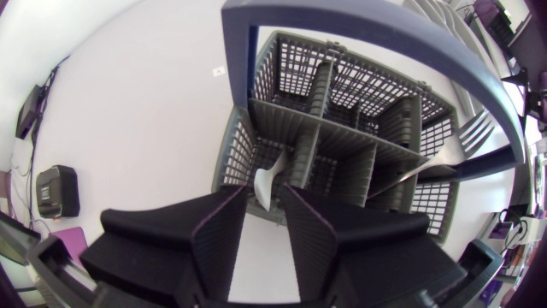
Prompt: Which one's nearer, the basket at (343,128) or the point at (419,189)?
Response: The basket at (343,128) is nearer.

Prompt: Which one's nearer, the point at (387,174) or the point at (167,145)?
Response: The point at (387,174) is nearer.

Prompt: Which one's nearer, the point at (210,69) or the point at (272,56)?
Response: The point at (272,56) is nearer.

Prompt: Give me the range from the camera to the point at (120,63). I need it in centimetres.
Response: It's roughly 30.2 cm from the lens.

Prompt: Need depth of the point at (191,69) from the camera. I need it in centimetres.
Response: Roughly 28.5 cm from the viewpoint.

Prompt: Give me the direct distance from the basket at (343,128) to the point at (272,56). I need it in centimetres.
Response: It comes to 9.3 cm.

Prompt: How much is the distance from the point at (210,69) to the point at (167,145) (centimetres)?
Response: ~13.3 cm

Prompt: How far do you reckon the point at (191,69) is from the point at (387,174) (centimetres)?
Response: I get 31.1 cm.

